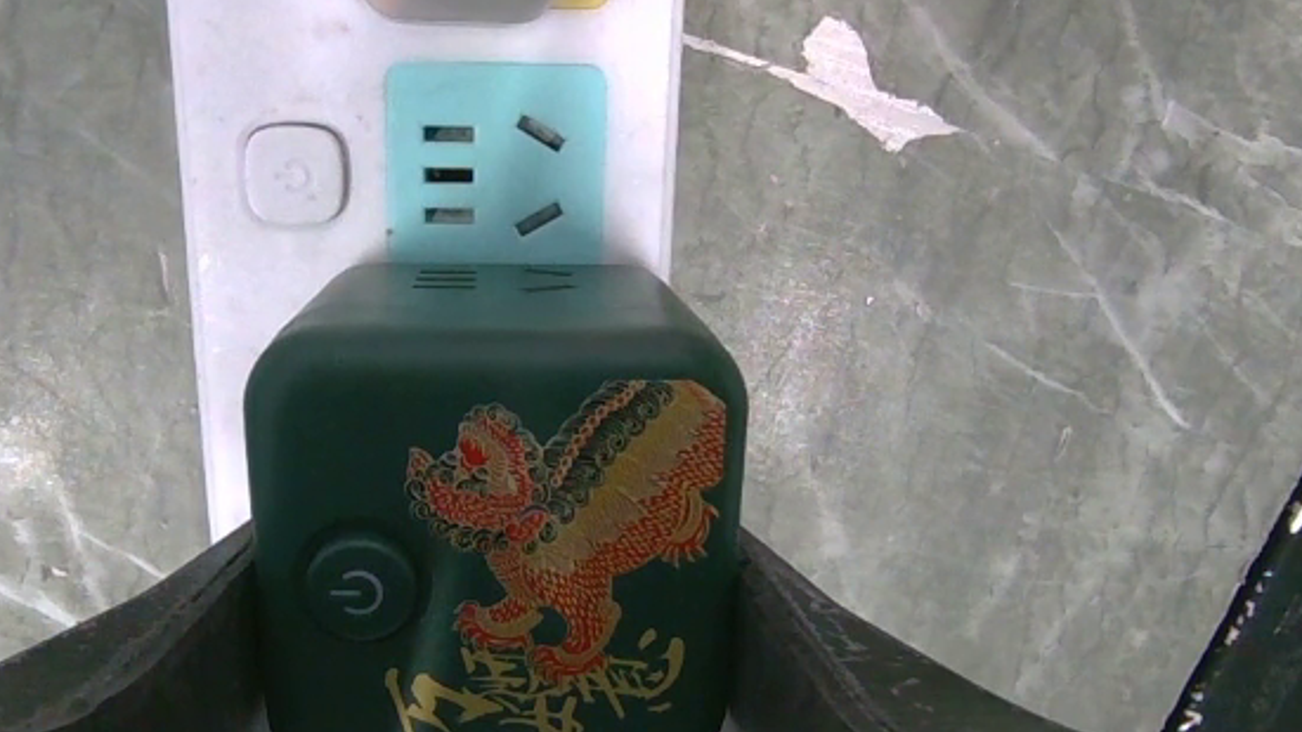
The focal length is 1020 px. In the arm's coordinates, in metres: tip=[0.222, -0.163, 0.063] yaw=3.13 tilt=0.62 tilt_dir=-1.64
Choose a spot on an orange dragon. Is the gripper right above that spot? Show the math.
Orange dragon: at (584, 506)
Going straight down, the gripper lands at: (508, 536)
Gap right in the image ≈ 0.009 m
Gap up in the image ≈ 0.017 m
Image right, in the arm's axes = (cos(yaw), sin(yaw)) = (cos(3.13), sin(3.13)) = (-1.000, 0.012)
Image up, in the arm's axes = (-sin(yaw), cos(yaw)) = (-0.012, -1.000)
Move = gap right × image right + gap up × image up = 0.009 × (-1.000, 0.012) + 0.017 × (-0.012, -1.000) = (-0.009, -0.017) m
New position = tip + move = (0.222, -0.163) + (-0.009, -0.017) = (0.213, -0.180) m
Length of the move = √((-0.009)² + (-0.017)²) = 0.019 m
Lined up (within 0.02 m)? 0.019 < 0.02, so yes
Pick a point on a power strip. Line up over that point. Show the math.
Power strip: at (284, 46)
Going straight down, the gripper lands at: (508, 536)
Gap right in the image ≈ -0.034 m
Gap up in the image ≈ 0.070 m
Image right, in the arm's axes = (cos(yaw), sin(yaw)) = (cos(3.13), sin(3.13)) = (-1.000, 0.012)
Image up, in the arm's axes = (-sin(yaw), cos(yaw)) = (-0.012, -1.000)
Move = gap right × image right + gap up × image up = -0.034 × (-1.000, 0.012) + 0.070 × (-0.012, -1.000) = (0.033, -0.070) m
New position = tip + move = (0.222, -0.163) + (0.033, -0.070) = (0.255, -0.233) m
Length of the move = √(0.033² + (-0.070)²) = 0.077 m
Already lined up (within 0.02 m)? 0.077 ≥ 0.02, so no
